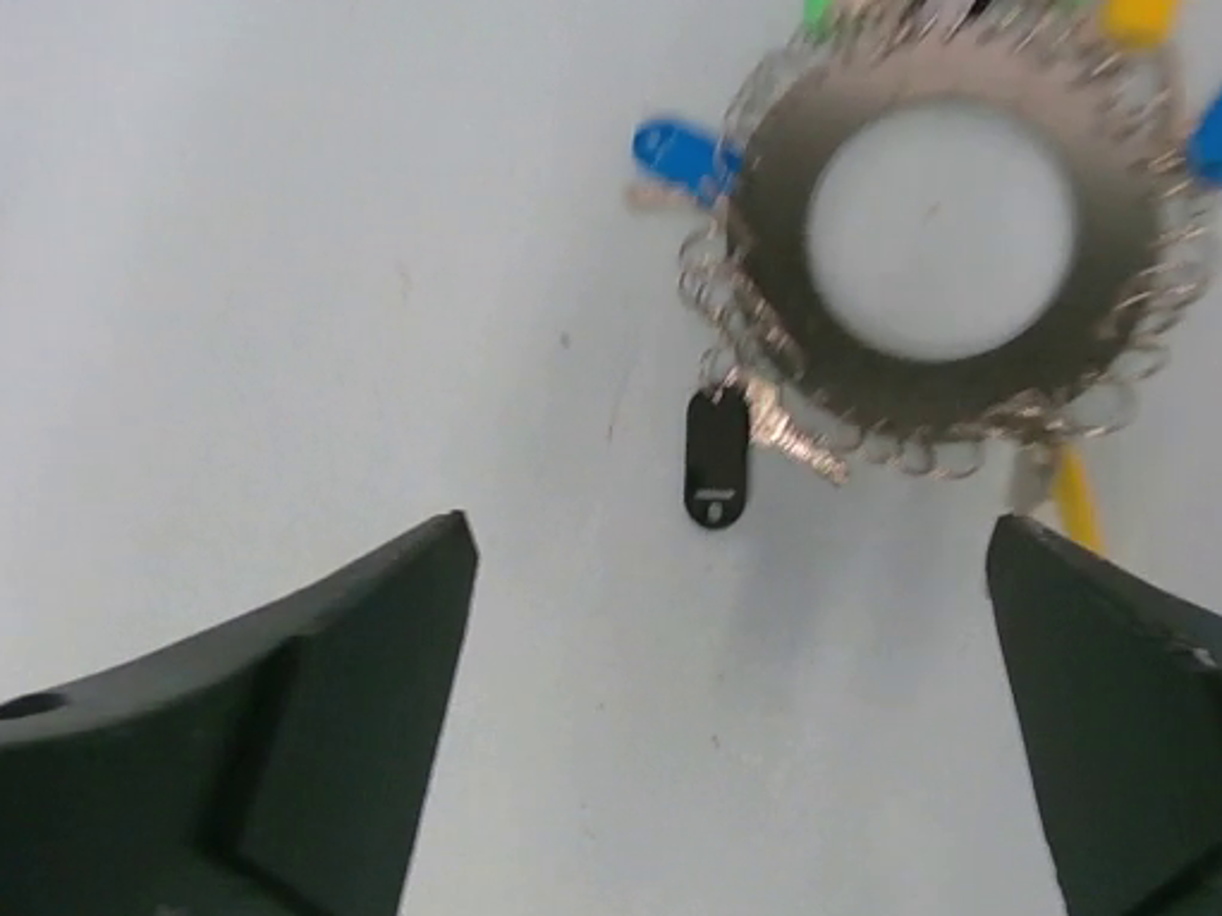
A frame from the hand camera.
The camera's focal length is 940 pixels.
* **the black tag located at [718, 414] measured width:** 0.021 metres
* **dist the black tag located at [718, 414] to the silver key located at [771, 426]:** 0.020 metres
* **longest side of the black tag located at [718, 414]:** 0.048 metres
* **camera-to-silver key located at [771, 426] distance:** 0.327 metres
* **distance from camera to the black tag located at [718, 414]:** 0.321 metres
